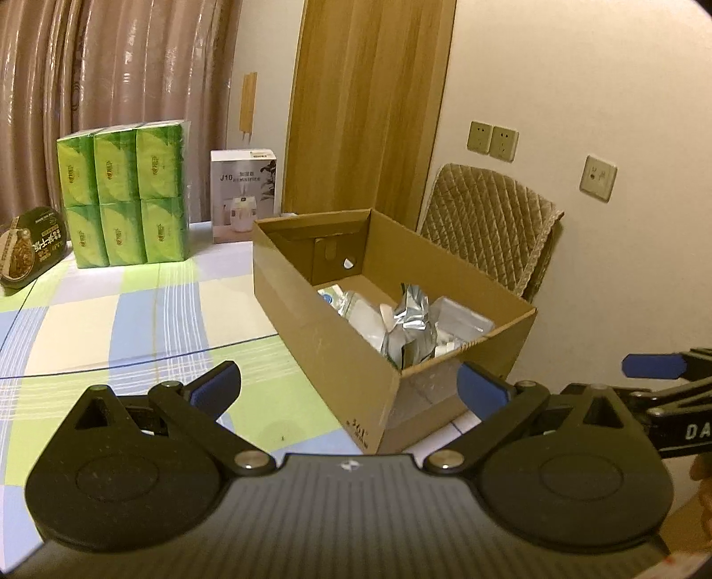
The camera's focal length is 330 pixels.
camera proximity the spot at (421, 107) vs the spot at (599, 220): the spot at (599, 220)
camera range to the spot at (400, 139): 93.6 centimetres
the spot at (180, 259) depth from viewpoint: 58.0 centimetres
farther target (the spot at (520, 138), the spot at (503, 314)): the spot at (520, 138)
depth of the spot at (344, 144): 85.0 centimetres
